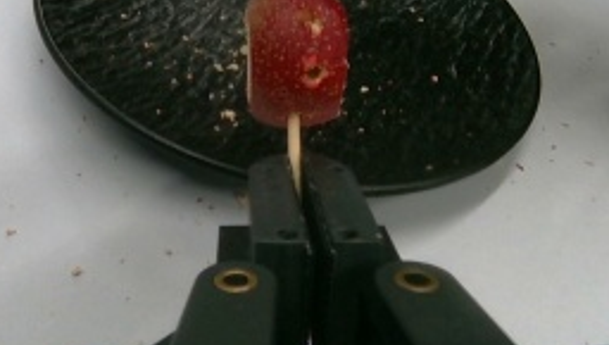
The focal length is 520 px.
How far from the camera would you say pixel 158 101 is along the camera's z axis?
16.7 centimetres

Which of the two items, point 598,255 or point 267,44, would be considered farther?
point 598,255

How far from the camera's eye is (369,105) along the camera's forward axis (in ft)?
0.664

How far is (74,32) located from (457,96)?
14.8 centimetres

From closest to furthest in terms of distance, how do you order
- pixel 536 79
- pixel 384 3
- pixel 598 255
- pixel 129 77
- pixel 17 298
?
pixel 17 298 < pixel 129 77 < pixel 598 255 < pixel 536 79 < pixel 384 3

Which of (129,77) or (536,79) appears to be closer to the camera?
(129,77)

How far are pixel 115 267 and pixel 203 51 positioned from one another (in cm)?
9.4

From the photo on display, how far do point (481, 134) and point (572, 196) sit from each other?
2.01 inches

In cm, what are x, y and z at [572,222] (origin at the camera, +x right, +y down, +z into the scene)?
(9.9, 1.9, 20.5)

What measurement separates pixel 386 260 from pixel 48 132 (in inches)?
5.54

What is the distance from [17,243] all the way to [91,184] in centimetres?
2.9

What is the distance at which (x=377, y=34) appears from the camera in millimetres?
237

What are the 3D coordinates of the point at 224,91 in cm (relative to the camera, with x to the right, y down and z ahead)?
(-2.9, -2.9, 18.6)

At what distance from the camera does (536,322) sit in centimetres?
17.2

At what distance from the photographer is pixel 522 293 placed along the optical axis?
0.583 ft

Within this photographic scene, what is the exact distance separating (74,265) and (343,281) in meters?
0.101

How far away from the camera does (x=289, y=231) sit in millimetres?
78

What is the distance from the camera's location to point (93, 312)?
136mm

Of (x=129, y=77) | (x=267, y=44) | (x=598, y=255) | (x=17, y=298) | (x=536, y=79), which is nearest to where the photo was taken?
(x=267, y=44)

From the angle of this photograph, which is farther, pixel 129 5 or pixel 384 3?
pixel 384 3

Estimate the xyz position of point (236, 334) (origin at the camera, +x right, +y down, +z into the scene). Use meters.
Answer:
(-0.008, 0.019, 0.061)

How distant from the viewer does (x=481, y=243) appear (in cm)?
18.7

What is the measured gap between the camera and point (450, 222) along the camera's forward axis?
0.190 meters
